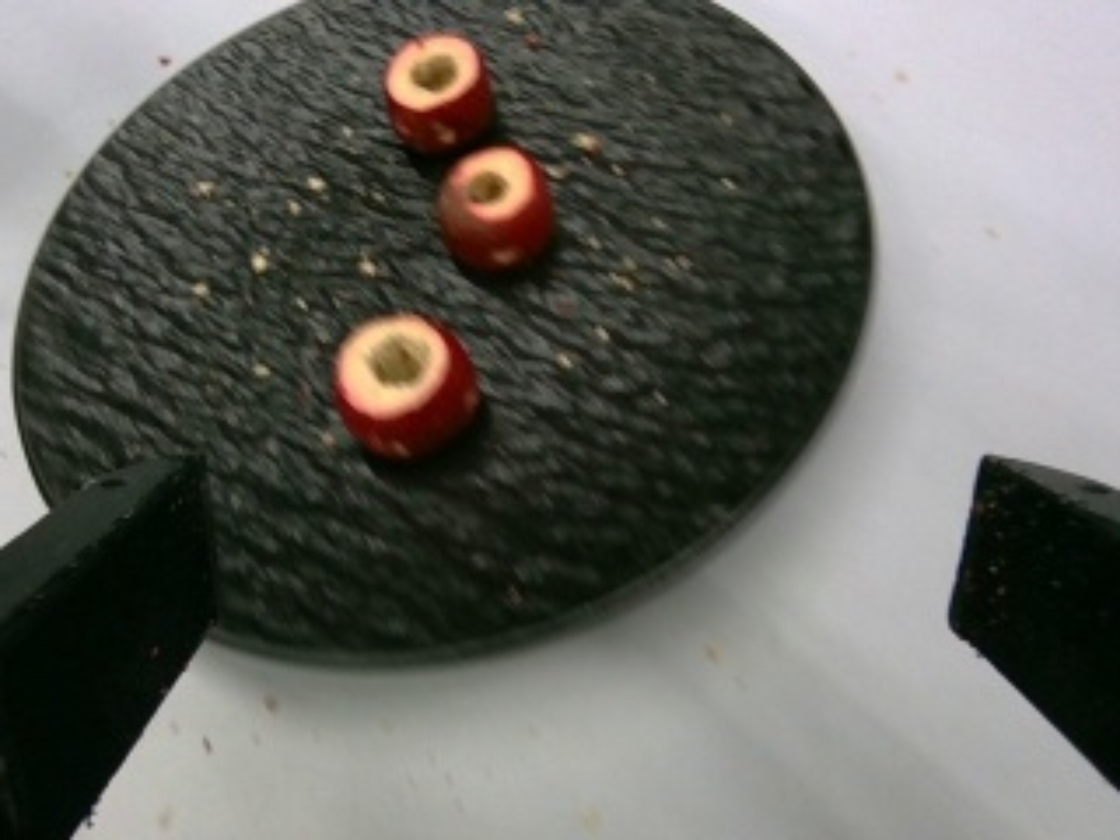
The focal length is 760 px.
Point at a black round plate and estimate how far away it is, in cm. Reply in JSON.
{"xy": [659, 348], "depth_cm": 17.0}
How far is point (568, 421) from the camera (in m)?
0.17
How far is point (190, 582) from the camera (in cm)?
8.4
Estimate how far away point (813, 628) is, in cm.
15.1
